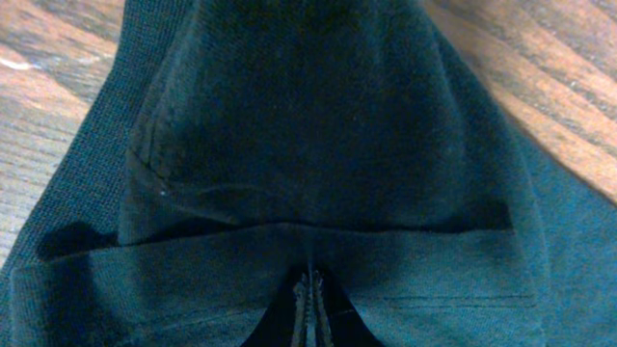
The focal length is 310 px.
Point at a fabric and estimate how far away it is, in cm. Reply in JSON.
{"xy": [299, 139], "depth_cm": 8.6}
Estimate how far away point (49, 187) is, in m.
0.076
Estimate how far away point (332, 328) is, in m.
0.060
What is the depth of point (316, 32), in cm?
7.9
